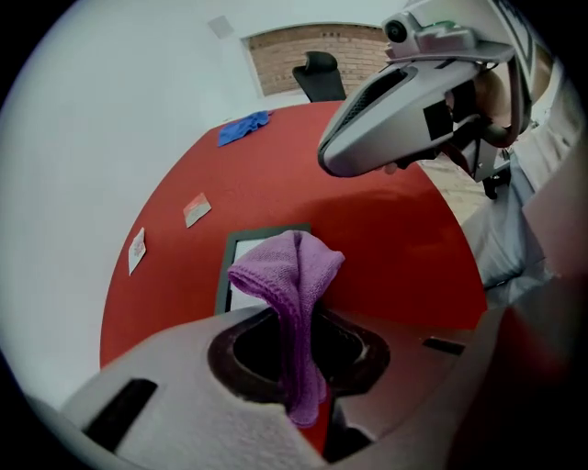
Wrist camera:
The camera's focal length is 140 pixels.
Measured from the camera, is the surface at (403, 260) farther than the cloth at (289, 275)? Yes
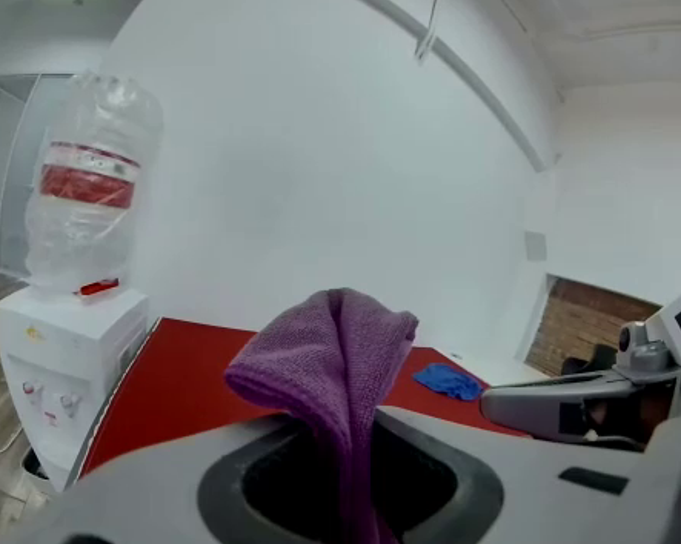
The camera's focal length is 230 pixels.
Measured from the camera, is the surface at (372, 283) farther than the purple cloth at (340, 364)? Yes
